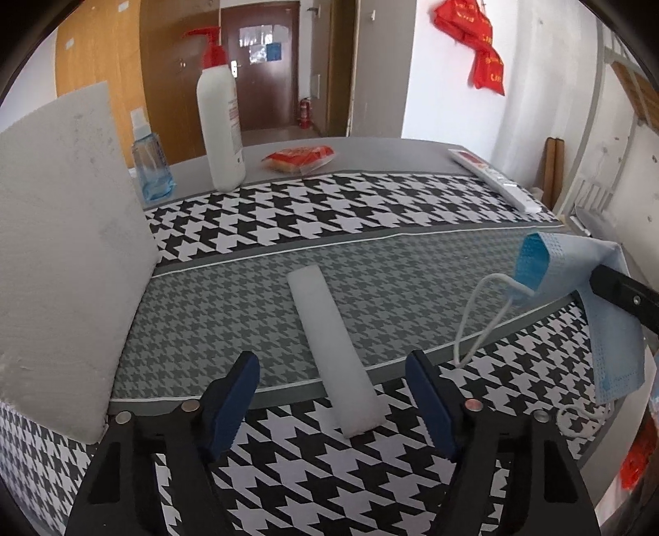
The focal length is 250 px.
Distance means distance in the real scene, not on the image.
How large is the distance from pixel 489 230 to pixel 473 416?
0.231m

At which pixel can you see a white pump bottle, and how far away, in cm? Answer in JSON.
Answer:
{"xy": [220, 123], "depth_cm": 19.9}

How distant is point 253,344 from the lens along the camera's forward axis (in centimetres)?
14.0

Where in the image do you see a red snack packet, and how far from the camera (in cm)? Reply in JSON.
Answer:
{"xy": [300, 158], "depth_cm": 27.1}

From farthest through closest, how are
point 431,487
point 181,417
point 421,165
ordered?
point 421,165 > point 431,487 > point 181,417

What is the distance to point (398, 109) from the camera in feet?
3.456

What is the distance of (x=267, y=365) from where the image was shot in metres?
0.132

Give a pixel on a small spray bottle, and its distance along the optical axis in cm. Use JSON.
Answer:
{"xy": [150, 164], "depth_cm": 22.5}

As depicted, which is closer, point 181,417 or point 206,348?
point 181,417

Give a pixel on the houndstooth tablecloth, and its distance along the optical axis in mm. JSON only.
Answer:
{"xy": [370, 215], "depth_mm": 229}

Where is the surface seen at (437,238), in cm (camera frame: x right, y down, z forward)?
(9.5, -4.4, 21.2)

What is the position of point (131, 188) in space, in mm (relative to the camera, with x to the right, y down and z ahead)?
(-146, -72, 132)

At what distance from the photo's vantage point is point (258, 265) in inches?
7.16

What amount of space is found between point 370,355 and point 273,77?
3.765 metres

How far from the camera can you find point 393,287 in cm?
17.1

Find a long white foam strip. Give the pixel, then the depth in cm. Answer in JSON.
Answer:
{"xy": [336, 354], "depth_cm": 12.9}

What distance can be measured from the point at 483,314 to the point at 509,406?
0.069 m

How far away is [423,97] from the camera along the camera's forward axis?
94.9 centimetres

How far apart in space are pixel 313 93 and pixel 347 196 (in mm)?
3351

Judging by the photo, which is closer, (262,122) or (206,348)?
(206,348)

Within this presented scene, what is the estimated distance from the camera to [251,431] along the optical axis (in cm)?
10.7

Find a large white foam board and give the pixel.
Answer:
(61, 247)

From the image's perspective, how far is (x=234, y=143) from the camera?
0.749ft
